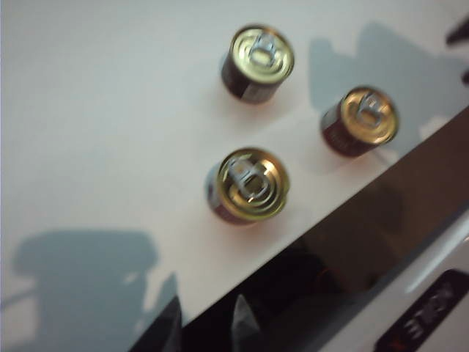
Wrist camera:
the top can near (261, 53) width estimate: 5.2 cm
